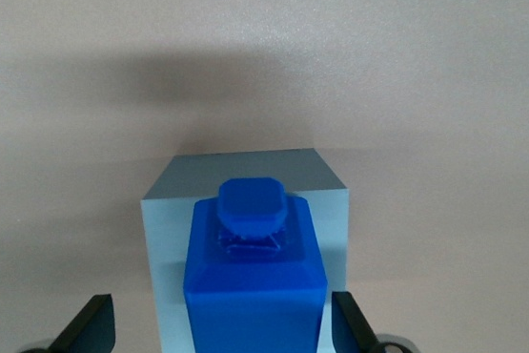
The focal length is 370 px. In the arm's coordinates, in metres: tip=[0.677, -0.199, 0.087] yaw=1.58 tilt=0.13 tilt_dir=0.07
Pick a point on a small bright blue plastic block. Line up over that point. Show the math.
Small bright blue plastic block: at (254, 281)
Where the gripper would land: (226, 289)
Error right in the image ≈ 0.012 m
Error up in the image ≈ 0.026 m
Image right, in the arm's axes = (cos(yaw), sin(yaw)) = (cos(1.58), sin(1.58)) = (-0.009, 1.000)
Image up, in the arm's axes = (-sin(yaw), cos(yaw)) = (-1.000, -0.009)
Move = error right * image right + error up * image up = 0.012 * (-0.009, 1.000) + 0.026 * (-1.000, -0.009) = (-0.026, 0.012) m
New position = tip + move = (0.677, -0.199) + (-0.026, 0.012) = (0.651, -0.187) m
Length of the move = sqrt((-0.026)^2 + 0.012^2) = 0.029 m
Lined up to begin with (within 0.02 m)? 0.029 >= 0.02, so no
